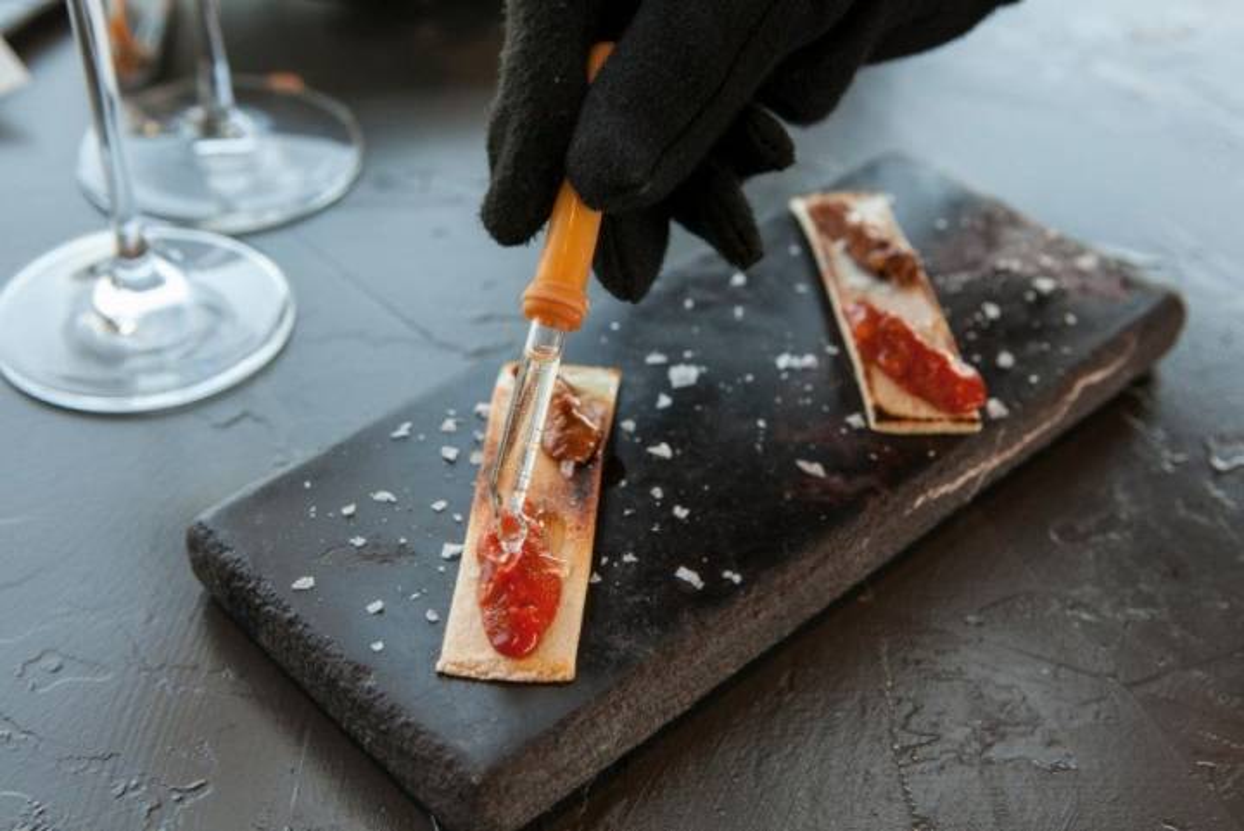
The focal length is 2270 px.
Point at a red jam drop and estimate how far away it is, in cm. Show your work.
Position in the image: (519, 583)
Edges: (515, 657), (527, 505)
Size in pixels = √((527 - 515)² + (657 - 505)²) = 152 px
True size ≈ 3.2 cm
Depth = focal length × true size / size in pixels = 2270 × 3.2 / 152 = 47.8 cm
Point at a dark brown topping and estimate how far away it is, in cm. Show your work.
Position in the image: (866, 242)
Edges: (809, 202), (918, 279)
Size in pixels = √((918 - 809)² + (279 - 202)²) = 133 px
True size ≈ 3.4 cm
Depth = focal length × true size / size in pixels = 2270 × 3.4 / 133 = 58.0 cm
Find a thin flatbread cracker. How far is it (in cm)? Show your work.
Position in the image: (569, 548)
Edges: (496, 679), (579, 368)
Size in pixels = √((579 - 496)² + (679 - 368)²) = 322 px
True size ≈ 6.8 cm
Depth = focal length × true size / size in pixels = 2270 × 6.8 / 322 = 47.9 cm
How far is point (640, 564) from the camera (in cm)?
49.1
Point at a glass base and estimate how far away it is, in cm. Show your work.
Position in the image: (234, 156)
Edges: (78, 163), (361, 149)
Size in pixels = √((361 - 78)² + (163 - 149)²) = 283 px
True size ≈ 8.1 cm
Depth = focal length × true size / size in pixels = 2270 × 8.1 / 283 = 65.0 cm
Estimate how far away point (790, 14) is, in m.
0.492
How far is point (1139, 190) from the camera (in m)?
0.672
